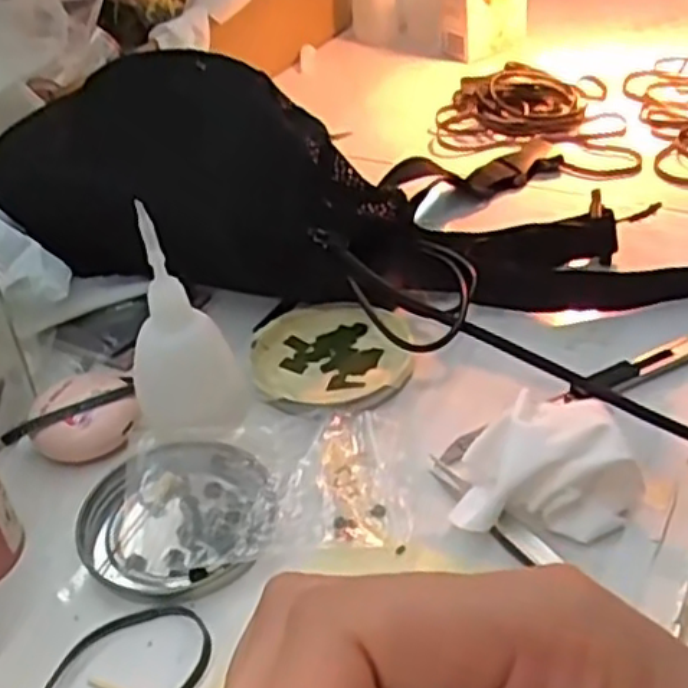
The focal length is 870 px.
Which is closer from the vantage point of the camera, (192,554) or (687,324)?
(192,554)

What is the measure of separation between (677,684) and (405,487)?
0.740 feet

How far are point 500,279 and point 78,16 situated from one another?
28.6cm

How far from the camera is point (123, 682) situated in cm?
30.5

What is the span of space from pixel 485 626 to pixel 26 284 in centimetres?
35.2

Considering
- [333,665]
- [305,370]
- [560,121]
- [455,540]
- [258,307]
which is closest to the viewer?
[333,665]

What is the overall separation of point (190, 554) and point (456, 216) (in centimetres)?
29.1

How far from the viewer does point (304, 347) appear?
446mm

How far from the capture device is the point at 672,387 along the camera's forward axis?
398 millimetres

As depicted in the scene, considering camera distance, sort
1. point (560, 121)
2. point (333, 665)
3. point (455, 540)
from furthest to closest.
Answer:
1. point (560, 121)
2. point (455, 540)
3. point (333, 665)

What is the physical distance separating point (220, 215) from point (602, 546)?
0.234m

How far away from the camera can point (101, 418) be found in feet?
1.268

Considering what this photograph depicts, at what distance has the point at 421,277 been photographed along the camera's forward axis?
0.456m

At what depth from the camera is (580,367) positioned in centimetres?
42.6

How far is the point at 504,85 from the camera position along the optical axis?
24.53 inches

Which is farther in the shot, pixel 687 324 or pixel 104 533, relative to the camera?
pixel 687 324

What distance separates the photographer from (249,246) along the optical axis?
440mm

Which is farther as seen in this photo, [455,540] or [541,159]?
[541,159]

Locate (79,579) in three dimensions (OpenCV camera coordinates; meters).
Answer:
(-0.104, 0.093, 0.342)

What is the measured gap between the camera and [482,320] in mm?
455

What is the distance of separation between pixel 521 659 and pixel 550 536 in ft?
0.683

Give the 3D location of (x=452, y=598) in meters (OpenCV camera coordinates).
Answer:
(0.017, 0.040, 0.136)

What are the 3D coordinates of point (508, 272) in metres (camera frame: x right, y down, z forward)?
(0.084, -0.036, 0.446)
